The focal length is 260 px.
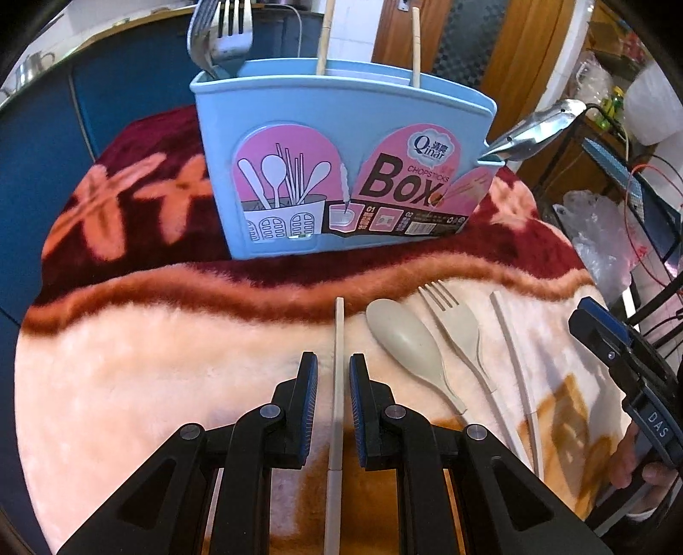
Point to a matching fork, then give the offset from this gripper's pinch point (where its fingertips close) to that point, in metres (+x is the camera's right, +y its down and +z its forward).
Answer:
[459, 328], offset (0.074, -0.014, 0.013)

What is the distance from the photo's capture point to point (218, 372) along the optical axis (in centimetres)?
11.6

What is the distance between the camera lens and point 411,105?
0.298 ft

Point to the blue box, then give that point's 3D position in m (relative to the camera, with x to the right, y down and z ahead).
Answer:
[342, 140], at (0.003, -0.067, 0.102)

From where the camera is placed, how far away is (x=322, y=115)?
0.294 feet

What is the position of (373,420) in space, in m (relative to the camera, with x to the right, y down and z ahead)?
(0.012, 0.040, 0.075)

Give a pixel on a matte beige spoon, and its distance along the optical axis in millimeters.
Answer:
(405, 342), 136 millimeters

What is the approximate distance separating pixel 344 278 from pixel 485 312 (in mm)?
98

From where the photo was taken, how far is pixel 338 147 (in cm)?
10.5

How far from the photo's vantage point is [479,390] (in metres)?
0.13

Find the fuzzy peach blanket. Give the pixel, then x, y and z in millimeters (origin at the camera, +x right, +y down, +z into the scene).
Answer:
[150, 362], at (-98, 37, 111)

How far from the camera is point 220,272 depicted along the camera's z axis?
5.74 inches

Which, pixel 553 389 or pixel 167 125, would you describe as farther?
pixel 167 125

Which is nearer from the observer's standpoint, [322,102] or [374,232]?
[322,102]

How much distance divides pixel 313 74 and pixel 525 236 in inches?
9.06

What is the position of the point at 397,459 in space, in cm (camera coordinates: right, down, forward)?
(1.8, 4.7, 6.3)

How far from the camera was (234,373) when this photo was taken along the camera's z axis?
0.386 ft

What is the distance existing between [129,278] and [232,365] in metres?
0.10

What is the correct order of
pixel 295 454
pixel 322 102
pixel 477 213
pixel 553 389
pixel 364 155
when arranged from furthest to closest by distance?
pixel 477 213 > pixel 553 389 > pixel 364 155 > pixel 322 102 > pixel 295 454

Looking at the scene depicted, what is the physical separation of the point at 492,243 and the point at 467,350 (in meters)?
0.11

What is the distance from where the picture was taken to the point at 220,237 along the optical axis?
0.536 ft

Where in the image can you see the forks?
(221,39)

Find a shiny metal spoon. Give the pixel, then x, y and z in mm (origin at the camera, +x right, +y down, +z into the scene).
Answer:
(534, 128), at (137, -113, 115)
